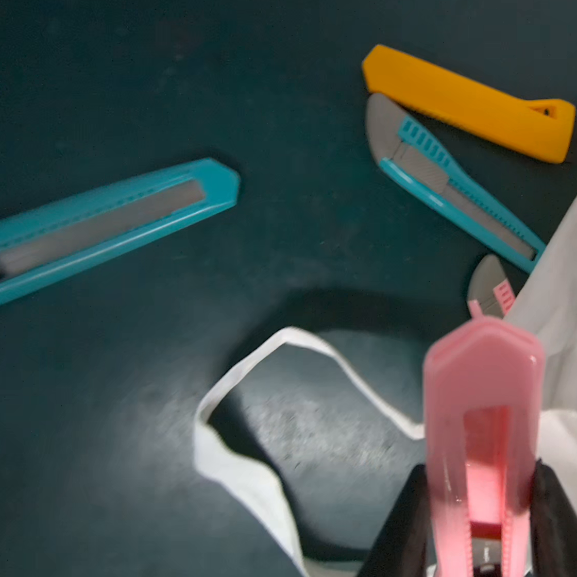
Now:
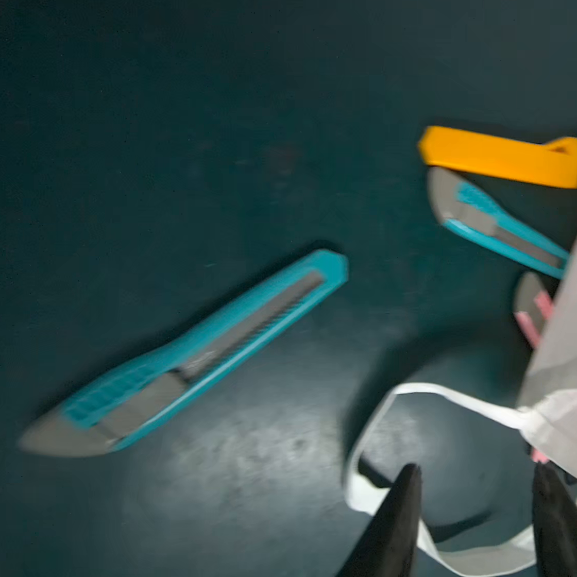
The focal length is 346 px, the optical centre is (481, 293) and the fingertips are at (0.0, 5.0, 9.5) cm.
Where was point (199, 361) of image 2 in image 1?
[23, 255]
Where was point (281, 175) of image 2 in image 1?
[172, 60]
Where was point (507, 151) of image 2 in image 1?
[475, 96]
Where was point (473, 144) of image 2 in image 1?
[430, 77]
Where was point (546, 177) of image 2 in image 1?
[523, 142]
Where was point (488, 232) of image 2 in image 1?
[434, 187]
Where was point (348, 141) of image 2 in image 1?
[273, 41]
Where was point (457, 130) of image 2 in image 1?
[412, 57]
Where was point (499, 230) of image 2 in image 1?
[451, 189]
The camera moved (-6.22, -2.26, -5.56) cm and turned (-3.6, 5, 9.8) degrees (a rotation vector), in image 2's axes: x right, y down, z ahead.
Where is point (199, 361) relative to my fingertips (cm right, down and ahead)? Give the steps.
Match in image 1: (23, 255)
Lens distortion: small
Without the rotation = (23, 255) rotated by (3.6, -5, -9.8) degrees = (-74, 319)
Parallax in x = -74 - 199 = -273 px
Pixels from centre = -74 - 481 = -555 px
Depth = (focal length * move right - pixels from centre * move ahead) / parallax = (346 * (-6.22) - (-555) * (-5.56)) / (-273) = (-2152.12 - 3085.8) / (-273) = -5237.92 / (-273) = 19.2 cm
Right of the camera ~ -15.7 cm
Down from the camera ~ 3.5 cm
Offset = (right, down, depth) - fingertips = (-15.7, 3.5, 19.2) - (0.0, 5.0, 9.5) = (-15.7, -1.5, 9.7) cm
Between the fingers? no
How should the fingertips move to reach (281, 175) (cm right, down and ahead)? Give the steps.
Match in image 1: (172, 60)
Lens distortion: small
Without the rotation = (172, 60) rotated by (3.6, -5, -9.8) degrees = (53, 70)
Parallax in x = 53 - 281 = -228 px
Pixels from centre = 53 - 481 = -428 px
Depth = (focal length * move right - pixels from centre * move ahead) / parallax = (346 * (-6.22) - (-428) * (-5.56)) / (-228) = (-2152.12 - 2379.68) / (-228) = -4531.8 / (-228) = 19.9 cm
Right of the camera ~ -11.5 cm
Down from the camera ~ -6.4 cm
Offset = (right, down, depth) - fingertips = (-11.5, -6.4, 19.9) - (0.0, 5.0, 9.5) = (-11.5, -11.4, 10.4) cm
Between the fingers? no
